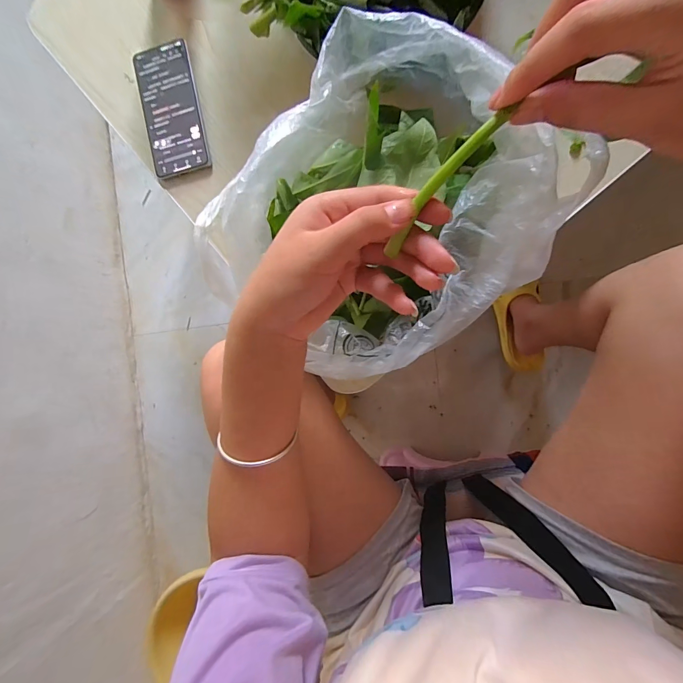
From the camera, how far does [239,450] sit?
0.861 feet

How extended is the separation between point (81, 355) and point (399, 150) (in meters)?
0.821

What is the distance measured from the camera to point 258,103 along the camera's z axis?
0.428 meters

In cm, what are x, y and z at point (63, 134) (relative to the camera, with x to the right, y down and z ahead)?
(-64.6, -48.2, 81.6)

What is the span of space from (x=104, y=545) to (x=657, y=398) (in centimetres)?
98.5

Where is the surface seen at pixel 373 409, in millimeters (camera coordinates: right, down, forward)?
(76, 162, 840)

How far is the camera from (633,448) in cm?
32.5

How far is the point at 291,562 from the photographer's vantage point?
29.9 cm

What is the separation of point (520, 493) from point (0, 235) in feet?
3.291

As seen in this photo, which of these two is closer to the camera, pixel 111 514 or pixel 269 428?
pixel 269 428

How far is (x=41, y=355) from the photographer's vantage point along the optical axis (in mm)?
711

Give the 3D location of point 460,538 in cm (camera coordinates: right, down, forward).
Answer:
(13.3, 22.1, 39.4)

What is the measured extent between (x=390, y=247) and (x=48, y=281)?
860 mm

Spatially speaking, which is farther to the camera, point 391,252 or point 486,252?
point 486,252

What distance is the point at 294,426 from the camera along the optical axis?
0.282m

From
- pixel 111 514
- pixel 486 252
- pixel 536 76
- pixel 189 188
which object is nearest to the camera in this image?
pixel 536 76

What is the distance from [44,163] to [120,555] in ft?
2.930

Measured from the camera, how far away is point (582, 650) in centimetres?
22.4

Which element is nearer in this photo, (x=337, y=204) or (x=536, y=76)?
(x=536, y=76)

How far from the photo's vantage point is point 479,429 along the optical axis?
0.811m

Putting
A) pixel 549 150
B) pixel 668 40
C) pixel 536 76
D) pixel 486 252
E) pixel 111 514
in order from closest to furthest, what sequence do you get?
pixel 668 40 < pixel 536 76 < pixel 549 150 < pixel 486 252 < pixel 111 514

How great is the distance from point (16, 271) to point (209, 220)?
0.671m

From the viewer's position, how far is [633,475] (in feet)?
1.065
